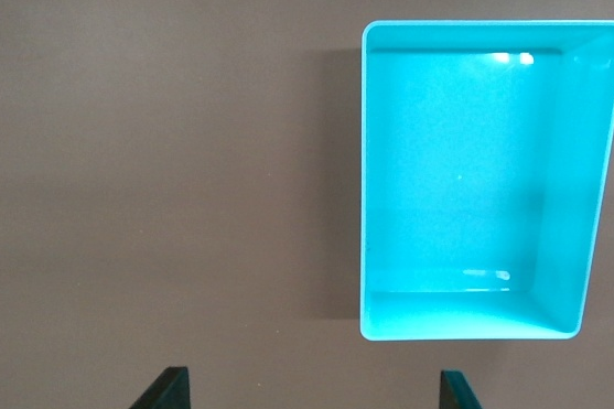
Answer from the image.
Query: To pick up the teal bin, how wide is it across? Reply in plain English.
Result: 10.1 inches wide.
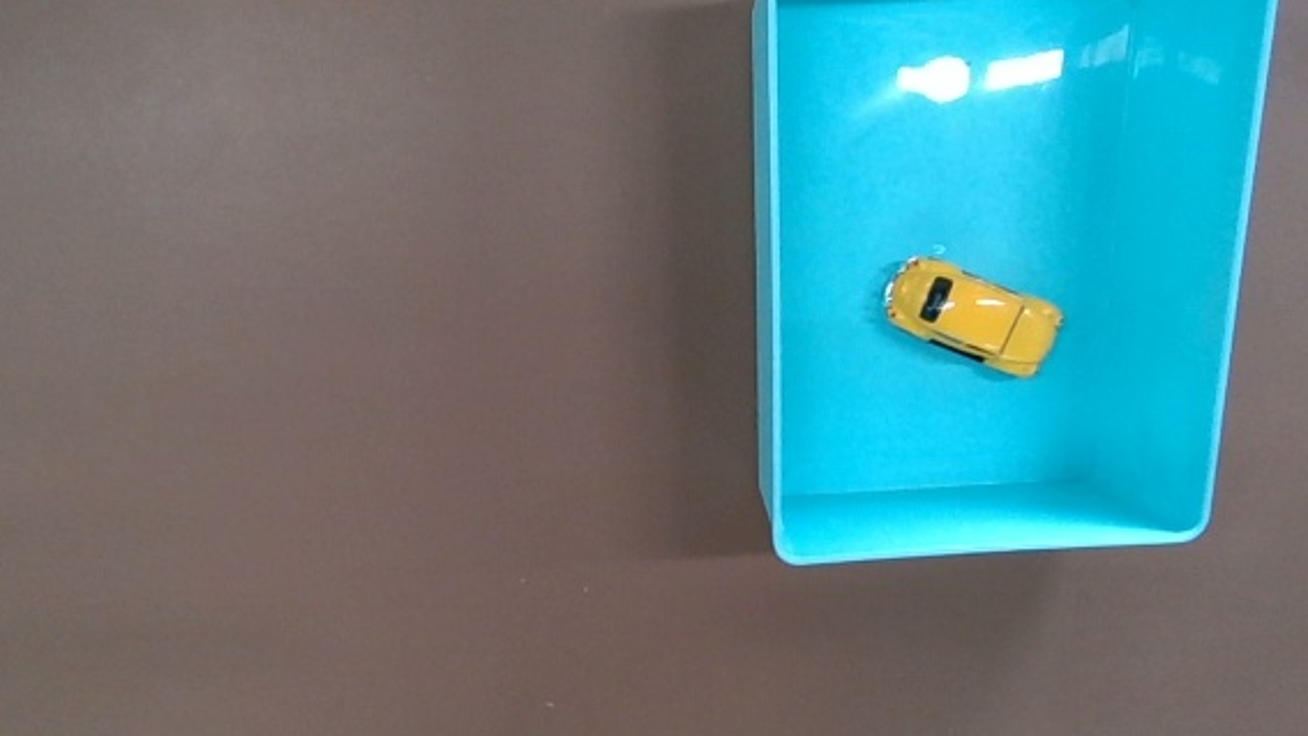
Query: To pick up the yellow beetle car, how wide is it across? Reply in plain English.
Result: 1.7 inches wide.
